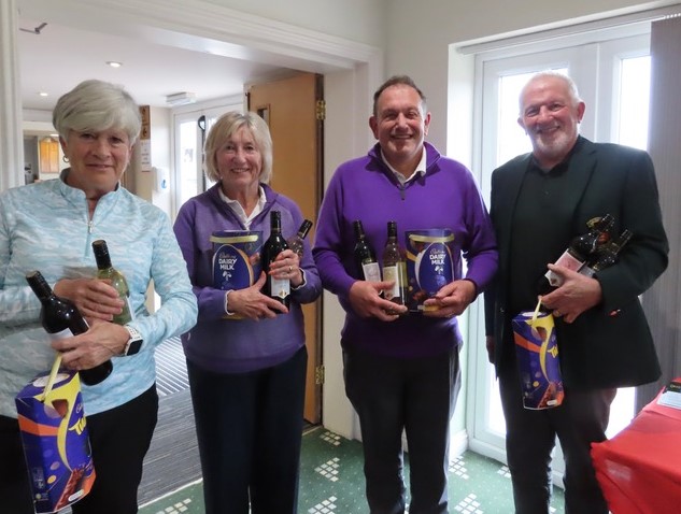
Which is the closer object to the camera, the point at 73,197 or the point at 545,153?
the point at 73,197

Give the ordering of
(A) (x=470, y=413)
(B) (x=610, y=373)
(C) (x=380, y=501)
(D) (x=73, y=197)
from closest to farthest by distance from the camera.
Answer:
(D) (x=73, y=197)
(B) (x=610, y=373)
(C) (x=380, y=501)
(A) (x=470, y=413)

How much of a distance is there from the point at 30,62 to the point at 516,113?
127 inches

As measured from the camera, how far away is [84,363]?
1059 mm

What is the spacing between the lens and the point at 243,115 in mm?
1562

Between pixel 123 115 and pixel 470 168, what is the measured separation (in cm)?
174

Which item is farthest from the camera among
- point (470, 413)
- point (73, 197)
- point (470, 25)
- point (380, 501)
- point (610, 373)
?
point (470, 413)

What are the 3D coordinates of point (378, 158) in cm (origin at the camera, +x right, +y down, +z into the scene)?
(12, -31, 166)

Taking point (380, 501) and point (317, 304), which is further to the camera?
point (317, 304)

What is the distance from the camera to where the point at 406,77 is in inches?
64.2

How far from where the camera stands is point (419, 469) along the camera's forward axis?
5.41 ft

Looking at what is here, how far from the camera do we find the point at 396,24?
2.54m

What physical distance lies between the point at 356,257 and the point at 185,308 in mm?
531

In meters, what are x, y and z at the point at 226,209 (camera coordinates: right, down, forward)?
(-0.33, -0.14, 1.55)

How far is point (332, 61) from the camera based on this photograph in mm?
2459

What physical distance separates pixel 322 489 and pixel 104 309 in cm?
168

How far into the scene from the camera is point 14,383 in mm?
1126

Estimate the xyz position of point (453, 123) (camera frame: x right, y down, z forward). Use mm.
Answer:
(509, -604, 2406)

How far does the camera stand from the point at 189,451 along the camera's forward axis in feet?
9.25

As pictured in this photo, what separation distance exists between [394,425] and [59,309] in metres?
1.01

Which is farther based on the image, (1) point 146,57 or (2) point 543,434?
(1) point 146,57

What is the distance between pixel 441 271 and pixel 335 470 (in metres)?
1.57

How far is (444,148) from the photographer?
239 centimetres
